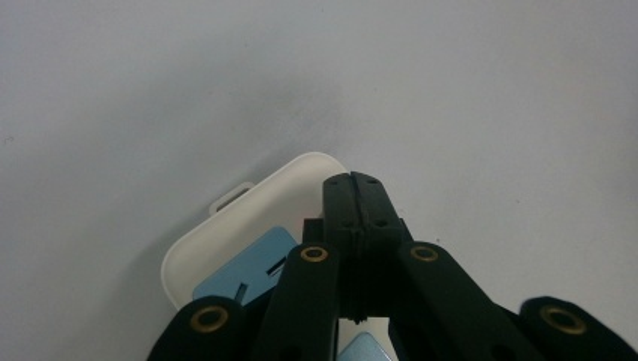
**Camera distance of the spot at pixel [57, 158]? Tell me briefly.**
About 12.5 cm.

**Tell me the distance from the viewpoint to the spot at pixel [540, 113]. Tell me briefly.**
19.0 cm, roughly.

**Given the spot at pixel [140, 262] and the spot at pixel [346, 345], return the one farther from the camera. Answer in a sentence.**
The spot at pixel [140, 262] is the farther one.

